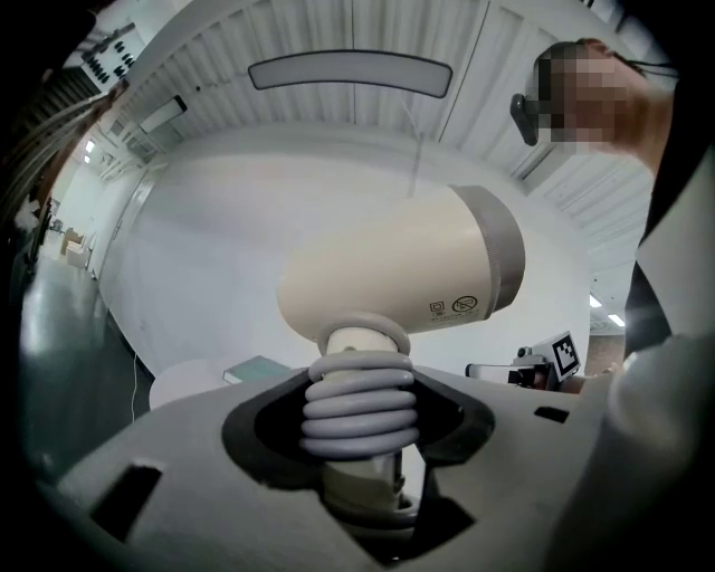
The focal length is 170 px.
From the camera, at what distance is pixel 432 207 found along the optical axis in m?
0.093

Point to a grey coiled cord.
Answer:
[356,409]

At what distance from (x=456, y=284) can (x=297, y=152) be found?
1516 millimetres

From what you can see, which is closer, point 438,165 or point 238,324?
point 238,324

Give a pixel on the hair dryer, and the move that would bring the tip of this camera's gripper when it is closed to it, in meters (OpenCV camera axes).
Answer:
[402,278], offset (0.017, -0.057, -0.016)

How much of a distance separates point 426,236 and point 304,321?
9.5cm

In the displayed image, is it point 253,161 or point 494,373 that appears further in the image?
point 253,161

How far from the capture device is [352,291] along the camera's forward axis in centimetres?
10.0

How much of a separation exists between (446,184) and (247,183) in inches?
56.52

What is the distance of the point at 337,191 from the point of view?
0.972m

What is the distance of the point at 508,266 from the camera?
7.4 cm

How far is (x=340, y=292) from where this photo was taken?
0.335ft

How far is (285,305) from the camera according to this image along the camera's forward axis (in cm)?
11.4

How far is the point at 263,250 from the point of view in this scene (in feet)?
2.946

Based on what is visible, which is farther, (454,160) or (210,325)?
(454,160)

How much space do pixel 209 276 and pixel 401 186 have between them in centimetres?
136.4

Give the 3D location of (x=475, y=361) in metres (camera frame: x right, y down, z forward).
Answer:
(0.626, 0.412, 0.750)

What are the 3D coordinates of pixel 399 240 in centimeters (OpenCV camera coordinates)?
(2.4, -2.5, 9.4)

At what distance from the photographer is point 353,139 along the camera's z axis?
1.091 metres
